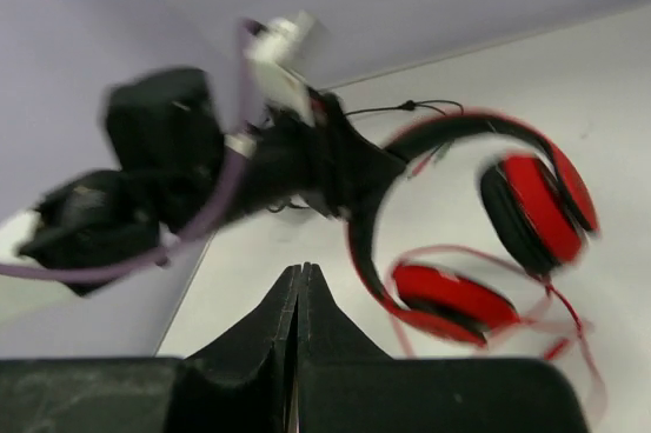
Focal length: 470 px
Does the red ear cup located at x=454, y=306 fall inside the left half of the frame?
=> No
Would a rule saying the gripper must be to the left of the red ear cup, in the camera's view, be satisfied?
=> Yes
